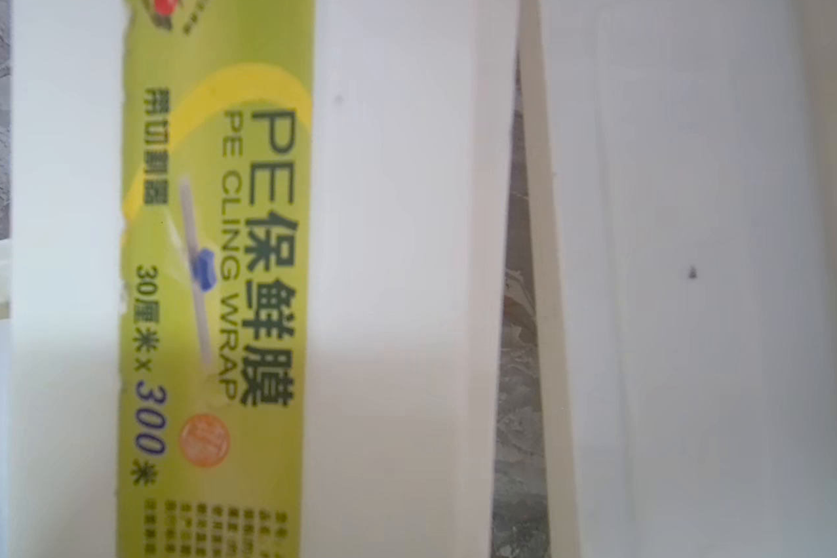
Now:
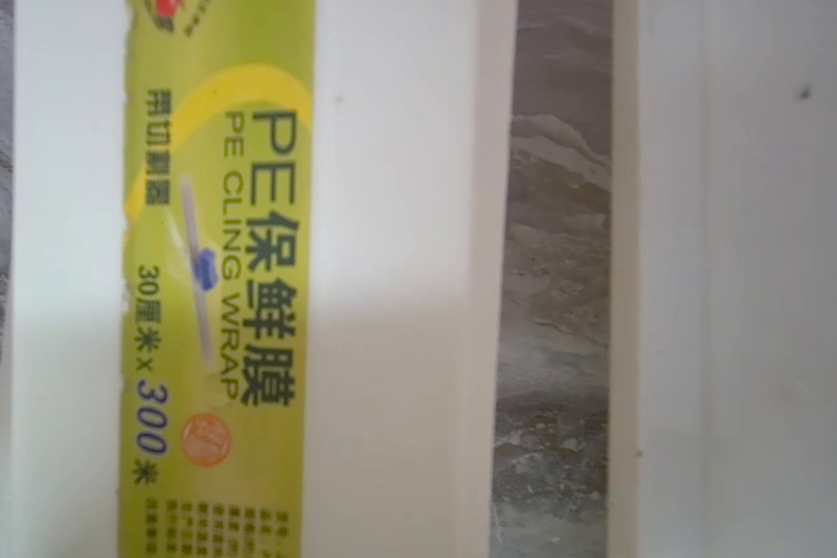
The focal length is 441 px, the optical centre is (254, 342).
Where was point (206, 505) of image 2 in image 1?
moved
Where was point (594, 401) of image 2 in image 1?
[524, 508]
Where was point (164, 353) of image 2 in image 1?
moved
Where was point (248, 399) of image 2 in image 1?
moved
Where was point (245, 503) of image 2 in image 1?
moved
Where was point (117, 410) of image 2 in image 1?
moved
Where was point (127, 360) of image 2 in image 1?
moved
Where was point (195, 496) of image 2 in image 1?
moved
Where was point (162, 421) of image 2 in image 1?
moved
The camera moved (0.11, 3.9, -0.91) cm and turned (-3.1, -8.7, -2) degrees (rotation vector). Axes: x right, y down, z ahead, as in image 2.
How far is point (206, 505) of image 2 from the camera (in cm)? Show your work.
Match in image 1: it moved, so can't triangulate
Estimated depth ≈ 6.8 cm
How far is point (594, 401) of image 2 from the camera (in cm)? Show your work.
Match in image 1: (524, 508)
Lens distortion: small, but non-square pixels can throw off triangulation
Estimated depth ≈ 18.5 cm
